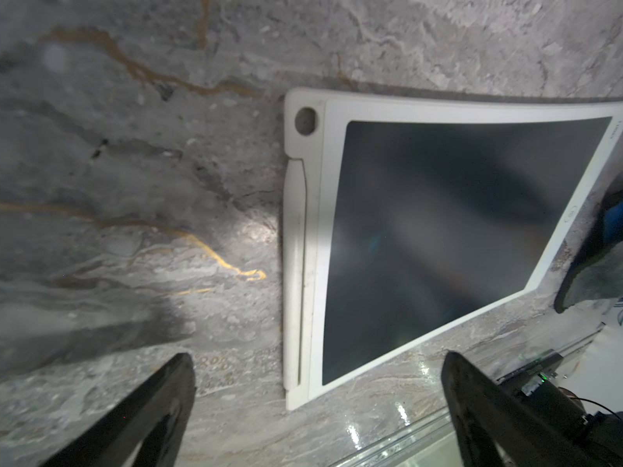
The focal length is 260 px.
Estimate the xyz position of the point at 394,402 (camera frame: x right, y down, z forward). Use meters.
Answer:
(0.074, 0.139, 0.233)

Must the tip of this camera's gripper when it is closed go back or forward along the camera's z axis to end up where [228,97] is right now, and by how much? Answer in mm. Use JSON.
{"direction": "back", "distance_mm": 22}

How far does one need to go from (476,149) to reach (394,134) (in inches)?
2.14

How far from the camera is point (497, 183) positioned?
0.146 m

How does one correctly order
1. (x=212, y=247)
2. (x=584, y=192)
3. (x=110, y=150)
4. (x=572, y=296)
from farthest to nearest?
(x=572, y=296)
(x=584, y=192)
(x=212, y=247)
(x=110, y=150)

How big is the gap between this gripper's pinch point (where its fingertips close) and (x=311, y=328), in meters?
0.039

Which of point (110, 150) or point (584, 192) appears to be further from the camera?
point (584, 192)

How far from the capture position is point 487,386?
0.076 m

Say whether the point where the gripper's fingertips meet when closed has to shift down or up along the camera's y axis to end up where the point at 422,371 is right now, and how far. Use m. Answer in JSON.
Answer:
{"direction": "down", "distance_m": 0.063}

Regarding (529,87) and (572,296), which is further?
(572,296)

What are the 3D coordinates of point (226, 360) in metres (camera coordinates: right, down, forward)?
(-0.039, 0.054, 0.124)

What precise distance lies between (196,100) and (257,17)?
0.087ft

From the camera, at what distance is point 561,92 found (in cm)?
13.5

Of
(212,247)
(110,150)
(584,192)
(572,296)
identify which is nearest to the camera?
(110,150)

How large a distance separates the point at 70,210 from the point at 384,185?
10.5 centimetres

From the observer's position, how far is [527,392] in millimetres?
409

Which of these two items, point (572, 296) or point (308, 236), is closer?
point (308, 236)

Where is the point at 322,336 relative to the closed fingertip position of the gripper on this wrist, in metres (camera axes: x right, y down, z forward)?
(0.002, 0.005, 0.046)

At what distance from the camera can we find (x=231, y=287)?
0.348 feet

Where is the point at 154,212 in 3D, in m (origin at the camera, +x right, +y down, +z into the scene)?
(-0.048, -0.006, 0.082)

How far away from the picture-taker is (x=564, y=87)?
5.26 inches

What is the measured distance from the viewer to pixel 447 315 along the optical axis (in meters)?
0.196

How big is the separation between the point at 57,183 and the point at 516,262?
0.269 meters

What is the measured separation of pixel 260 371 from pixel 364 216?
0.299 feet

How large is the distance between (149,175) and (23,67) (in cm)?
3.0

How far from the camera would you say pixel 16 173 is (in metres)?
0.065

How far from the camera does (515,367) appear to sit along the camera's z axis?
355 mm
